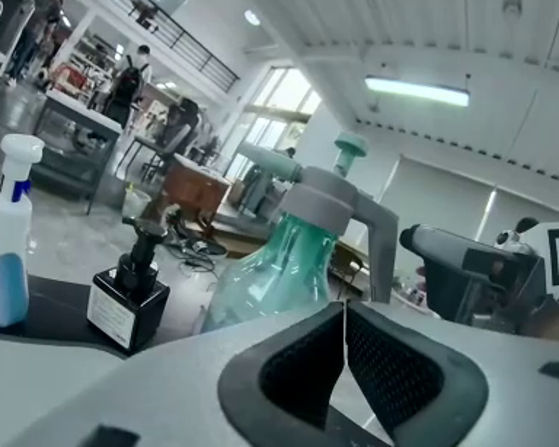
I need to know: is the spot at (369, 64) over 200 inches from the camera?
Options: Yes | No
No
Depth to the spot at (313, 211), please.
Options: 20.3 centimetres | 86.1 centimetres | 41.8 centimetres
20.3 centimetres
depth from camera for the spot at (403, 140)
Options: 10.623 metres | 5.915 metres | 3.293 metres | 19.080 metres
3.293 metres
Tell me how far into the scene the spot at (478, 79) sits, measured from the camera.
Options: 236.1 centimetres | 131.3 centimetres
131.3 centimetres
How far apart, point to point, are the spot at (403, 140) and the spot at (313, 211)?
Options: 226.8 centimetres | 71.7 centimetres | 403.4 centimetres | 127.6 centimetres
403.4 centimetres
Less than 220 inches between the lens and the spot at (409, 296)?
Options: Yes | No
Yes
